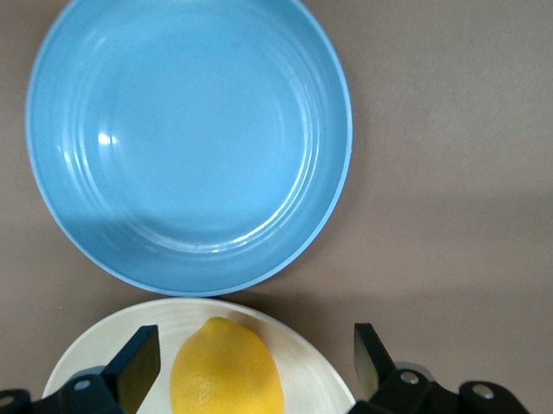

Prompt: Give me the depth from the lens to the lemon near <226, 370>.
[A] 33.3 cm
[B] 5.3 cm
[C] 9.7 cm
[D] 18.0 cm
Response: [D]

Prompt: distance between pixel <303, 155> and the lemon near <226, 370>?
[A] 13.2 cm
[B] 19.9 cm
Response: [A]

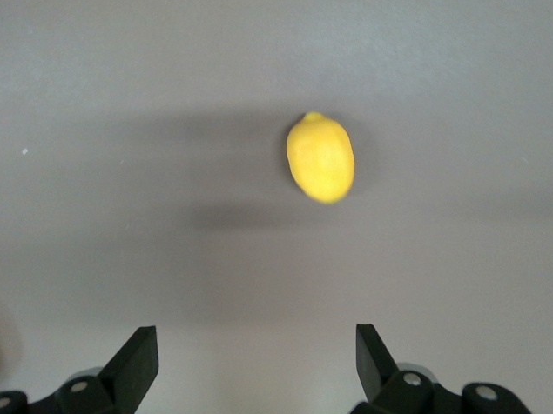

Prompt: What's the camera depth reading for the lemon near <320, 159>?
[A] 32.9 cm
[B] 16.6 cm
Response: [A]

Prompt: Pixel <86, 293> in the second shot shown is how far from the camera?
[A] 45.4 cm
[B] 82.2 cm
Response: [A]

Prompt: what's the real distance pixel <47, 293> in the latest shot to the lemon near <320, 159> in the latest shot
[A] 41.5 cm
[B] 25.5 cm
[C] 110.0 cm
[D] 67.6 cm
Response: [A]

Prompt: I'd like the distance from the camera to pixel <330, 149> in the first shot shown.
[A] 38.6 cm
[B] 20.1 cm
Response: [B]

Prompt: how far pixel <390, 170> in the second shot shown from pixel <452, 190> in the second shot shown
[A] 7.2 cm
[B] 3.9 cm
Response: [A]

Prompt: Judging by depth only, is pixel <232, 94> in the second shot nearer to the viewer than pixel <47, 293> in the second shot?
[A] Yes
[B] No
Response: [A]

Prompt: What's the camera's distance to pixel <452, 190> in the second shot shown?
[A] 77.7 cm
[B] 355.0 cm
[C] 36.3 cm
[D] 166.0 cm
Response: [C]

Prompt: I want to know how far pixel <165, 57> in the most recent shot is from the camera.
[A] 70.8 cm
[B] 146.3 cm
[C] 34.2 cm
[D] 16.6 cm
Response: [C]

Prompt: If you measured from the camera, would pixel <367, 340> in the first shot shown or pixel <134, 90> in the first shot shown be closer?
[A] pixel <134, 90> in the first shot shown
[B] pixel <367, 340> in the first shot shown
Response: [B]

